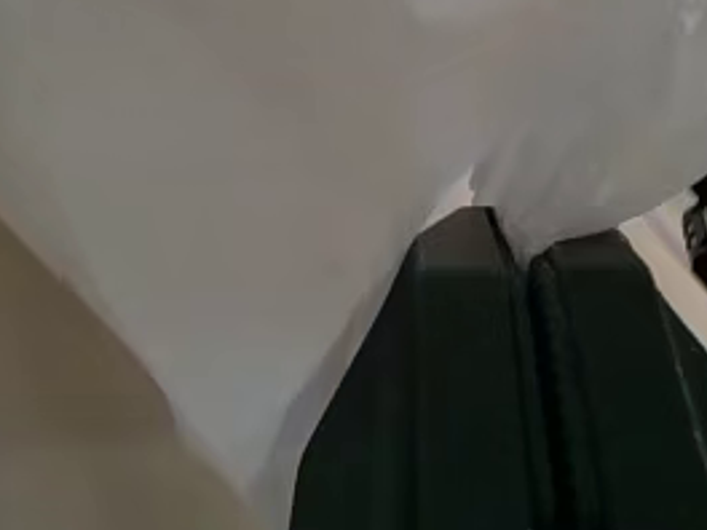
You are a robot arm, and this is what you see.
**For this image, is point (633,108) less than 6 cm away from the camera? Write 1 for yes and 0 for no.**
0

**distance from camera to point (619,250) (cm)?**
8.2 cm

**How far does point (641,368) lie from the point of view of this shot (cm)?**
6.9 cm

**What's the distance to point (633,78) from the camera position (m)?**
0.094 m

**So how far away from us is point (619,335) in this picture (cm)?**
7.1 cm

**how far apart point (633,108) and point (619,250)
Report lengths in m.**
0.018 m

